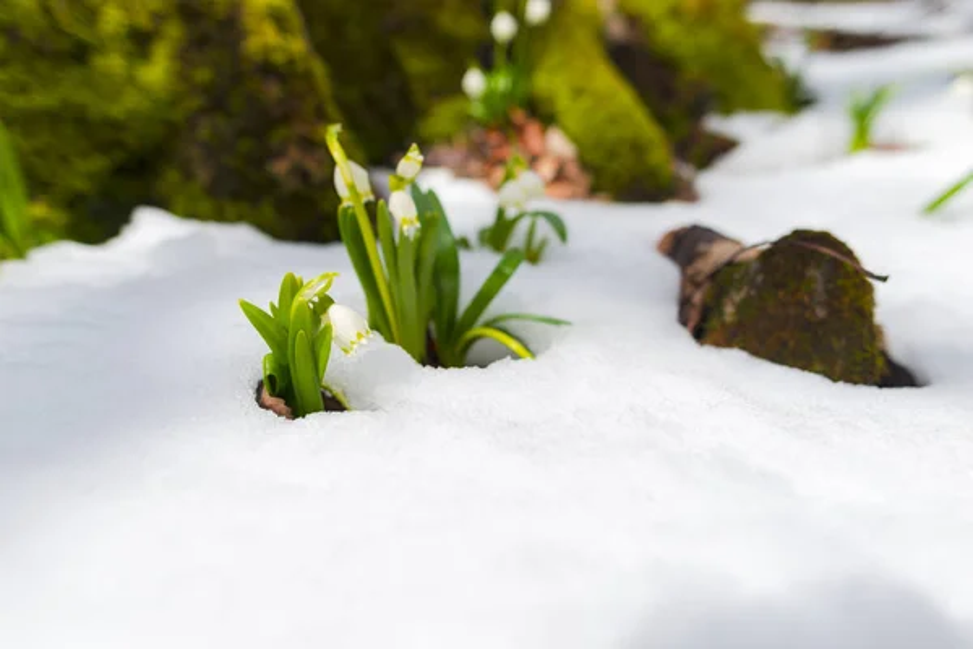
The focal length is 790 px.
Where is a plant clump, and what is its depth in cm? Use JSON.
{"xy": [419, 266], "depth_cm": 46.2}
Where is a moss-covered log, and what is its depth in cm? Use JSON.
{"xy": [784, 302], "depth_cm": 48.4}
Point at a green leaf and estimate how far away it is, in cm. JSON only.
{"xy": [441, 265], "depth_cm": 47.6}
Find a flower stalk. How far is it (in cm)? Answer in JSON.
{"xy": [364, 226], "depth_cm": 43.8}
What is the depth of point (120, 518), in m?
0.34
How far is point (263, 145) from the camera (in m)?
0.67
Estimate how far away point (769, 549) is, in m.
0.33
